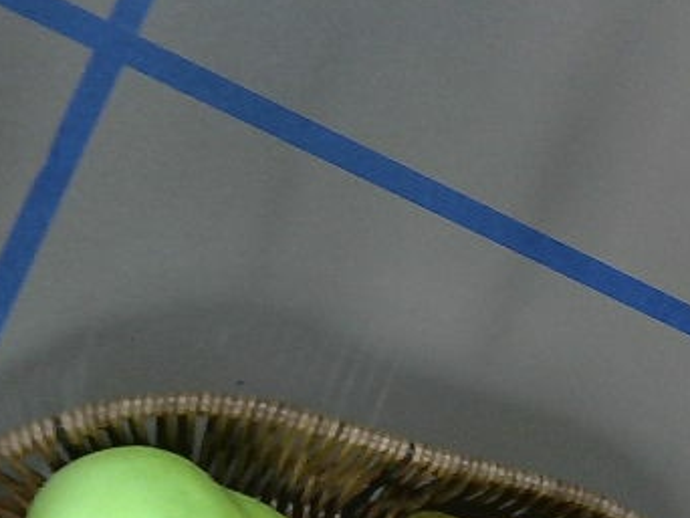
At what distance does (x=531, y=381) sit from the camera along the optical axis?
334 mm

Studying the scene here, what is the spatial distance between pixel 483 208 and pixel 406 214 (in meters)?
0.028

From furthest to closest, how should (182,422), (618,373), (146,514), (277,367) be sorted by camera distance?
(618,373) → (277,367) → (182,422) → (146,514)

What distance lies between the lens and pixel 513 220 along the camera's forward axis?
1.087ft

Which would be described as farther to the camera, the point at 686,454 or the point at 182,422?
the point at 686,454

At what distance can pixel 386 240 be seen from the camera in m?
0.320

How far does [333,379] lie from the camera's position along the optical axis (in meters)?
0.316

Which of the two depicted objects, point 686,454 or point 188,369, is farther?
point 686,454

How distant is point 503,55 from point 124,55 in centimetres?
12.7

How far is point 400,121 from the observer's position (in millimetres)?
320

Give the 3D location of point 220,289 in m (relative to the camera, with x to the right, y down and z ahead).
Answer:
(-0.041, 0.010, 0.306)

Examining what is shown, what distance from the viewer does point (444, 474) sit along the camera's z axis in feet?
0.913

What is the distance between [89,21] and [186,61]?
0.105 ft

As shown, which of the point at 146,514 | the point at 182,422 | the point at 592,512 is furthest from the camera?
the point at 592,512

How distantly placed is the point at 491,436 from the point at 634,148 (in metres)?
0.115

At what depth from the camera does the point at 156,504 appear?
0.232 meters

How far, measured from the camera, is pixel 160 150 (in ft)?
0.987

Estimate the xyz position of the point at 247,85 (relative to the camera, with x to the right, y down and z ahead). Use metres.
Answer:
(-0.032, -0.056, 0.307)

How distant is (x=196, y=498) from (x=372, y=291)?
0.349 ft

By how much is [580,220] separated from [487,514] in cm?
11.0

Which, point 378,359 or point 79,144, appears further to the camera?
point 378,359

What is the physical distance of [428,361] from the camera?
1.064ft

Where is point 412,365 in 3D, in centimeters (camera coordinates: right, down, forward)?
(2.3, 3.7, 32.3)
